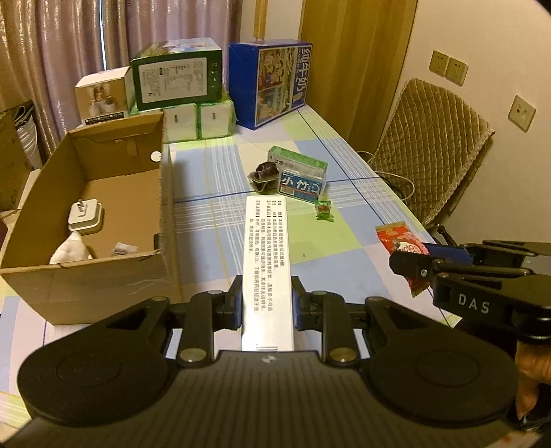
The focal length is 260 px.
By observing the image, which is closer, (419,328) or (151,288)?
(419,328)

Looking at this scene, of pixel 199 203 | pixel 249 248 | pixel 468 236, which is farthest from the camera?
pixel 468 236

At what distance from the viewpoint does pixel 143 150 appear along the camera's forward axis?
46.5 centimetres

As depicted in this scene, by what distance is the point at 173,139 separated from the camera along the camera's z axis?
0.584 meters

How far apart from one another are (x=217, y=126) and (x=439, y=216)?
868mm

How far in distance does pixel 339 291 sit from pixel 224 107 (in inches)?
18.71

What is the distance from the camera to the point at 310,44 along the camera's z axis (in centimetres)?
66.2

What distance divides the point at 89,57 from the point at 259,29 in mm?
1028

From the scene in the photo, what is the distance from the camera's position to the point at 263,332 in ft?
0.375

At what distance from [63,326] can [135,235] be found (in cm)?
19.3

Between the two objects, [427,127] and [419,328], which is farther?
[427,127]

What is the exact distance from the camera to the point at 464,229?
77.5cm

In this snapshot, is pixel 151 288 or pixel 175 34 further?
pixel 175 34

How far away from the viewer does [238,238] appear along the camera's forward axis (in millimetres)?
406

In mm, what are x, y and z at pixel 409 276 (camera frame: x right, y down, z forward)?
(106, 44, 170)

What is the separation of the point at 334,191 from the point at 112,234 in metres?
0.427

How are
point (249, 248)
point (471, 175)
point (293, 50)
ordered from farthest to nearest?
point (471, 175), point (293, 50), point (249, 248)

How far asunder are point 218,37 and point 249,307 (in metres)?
1.635

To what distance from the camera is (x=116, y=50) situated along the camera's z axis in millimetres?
1049

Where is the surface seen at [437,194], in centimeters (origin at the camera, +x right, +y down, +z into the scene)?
(61.0, -8.7, 78.3)

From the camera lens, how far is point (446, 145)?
2.350 ft

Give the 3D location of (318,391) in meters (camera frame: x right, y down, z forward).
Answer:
(0.011, 0.039, 0.047)

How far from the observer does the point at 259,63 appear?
0.536 meters
